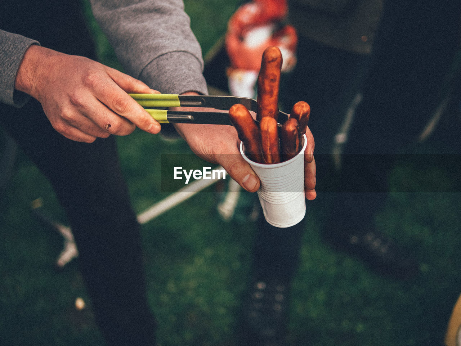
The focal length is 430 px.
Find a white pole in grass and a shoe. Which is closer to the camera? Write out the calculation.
White pole in grass: at (176, 198), depth ≈ 115.8 cm
Shoe: at (377, 252), depth ≈ 102.8 cm
Compare the depths: 102.8 < 115.8
Closer to the camera: shoe
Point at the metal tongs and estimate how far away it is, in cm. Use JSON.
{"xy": [194, 102], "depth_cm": 54.4}
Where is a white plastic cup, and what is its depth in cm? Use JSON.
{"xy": [281, 189], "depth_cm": 54.4}
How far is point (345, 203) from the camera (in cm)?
104.5
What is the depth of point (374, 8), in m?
0.807
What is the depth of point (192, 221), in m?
1.162
